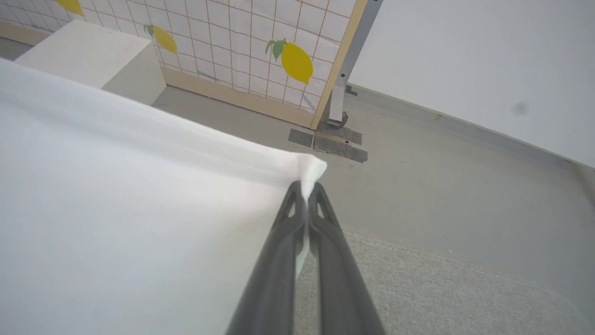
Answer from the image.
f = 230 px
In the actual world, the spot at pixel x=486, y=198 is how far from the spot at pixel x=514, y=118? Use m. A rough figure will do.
0.28
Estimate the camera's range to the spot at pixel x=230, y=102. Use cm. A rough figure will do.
70
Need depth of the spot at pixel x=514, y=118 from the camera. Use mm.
735
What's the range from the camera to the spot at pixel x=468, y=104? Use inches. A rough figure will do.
29
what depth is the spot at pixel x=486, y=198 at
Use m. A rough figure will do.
0.73
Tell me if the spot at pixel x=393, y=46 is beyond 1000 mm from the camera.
No
